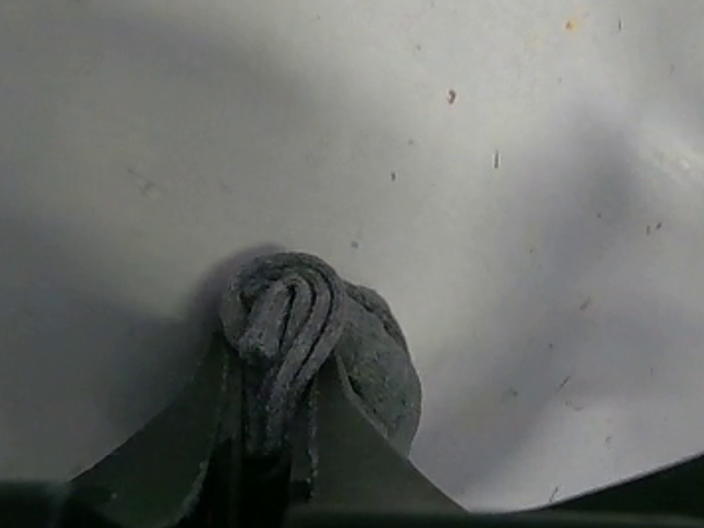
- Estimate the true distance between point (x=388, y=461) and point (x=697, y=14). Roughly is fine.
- roughly 20 cm
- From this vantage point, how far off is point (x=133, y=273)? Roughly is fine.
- I'd estimate 14 cm.
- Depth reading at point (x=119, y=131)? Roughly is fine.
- Its depth is about 13 cm.
